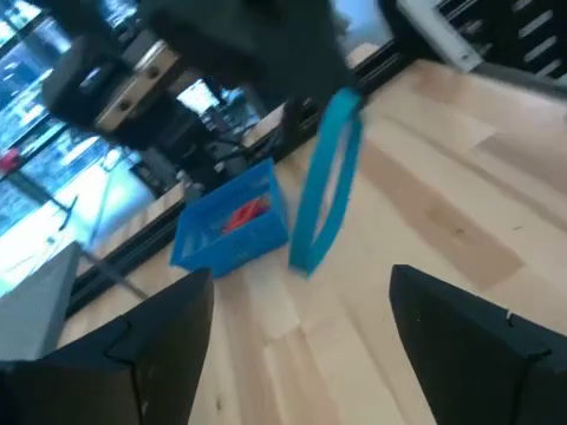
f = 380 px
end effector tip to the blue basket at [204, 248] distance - 34.9 centimetres
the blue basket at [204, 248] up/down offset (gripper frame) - 13.3 centimetres down
